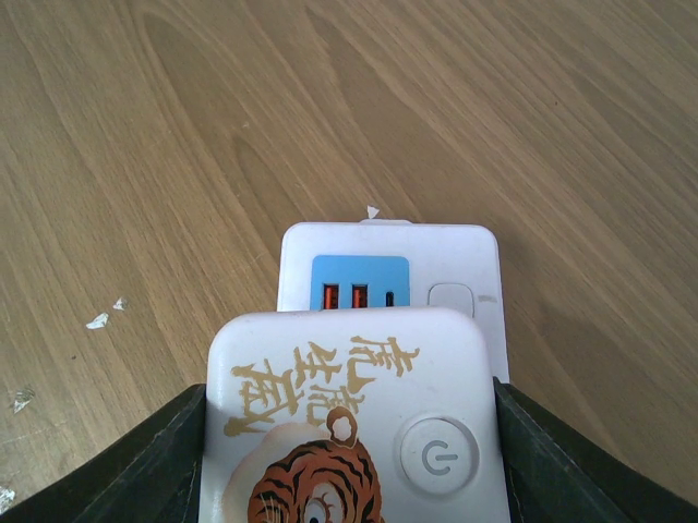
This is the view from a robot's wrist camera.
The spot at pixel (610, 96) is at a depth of 8.2 inches.
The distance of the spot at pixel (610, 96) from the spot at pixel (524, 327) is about 5.1 inches.
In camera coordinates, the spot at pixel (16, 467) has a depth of 6.2 inches.
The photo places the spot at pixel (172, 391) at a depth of 6.5 inches.
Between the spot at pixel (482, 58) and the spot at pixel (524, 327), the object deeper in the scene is the spot at pixel (482, 58).
